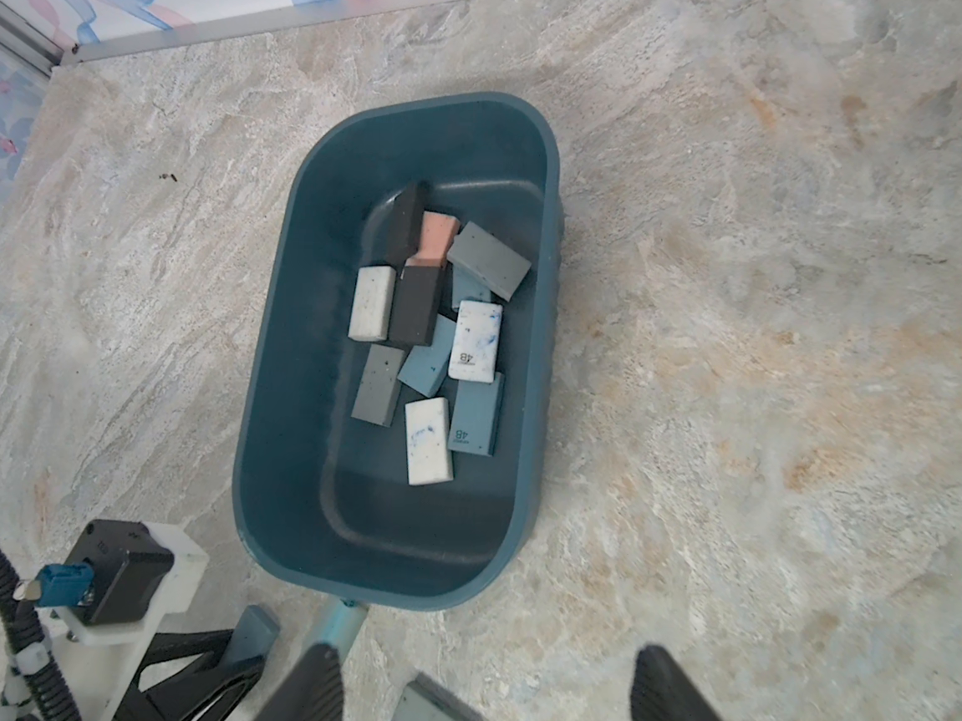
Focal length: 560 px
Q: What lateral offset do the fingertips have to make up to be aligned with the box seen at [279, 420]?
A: 12.1cm left
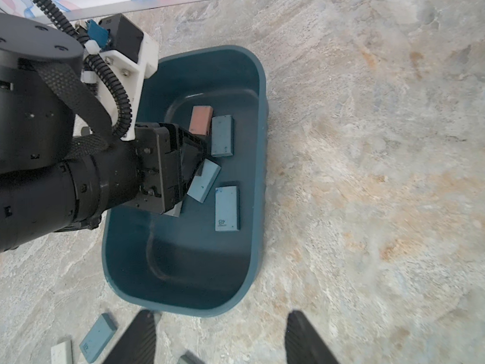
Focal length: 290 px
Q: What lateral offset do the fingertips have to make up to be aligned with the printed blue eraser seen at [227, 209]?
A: 0.3cm right
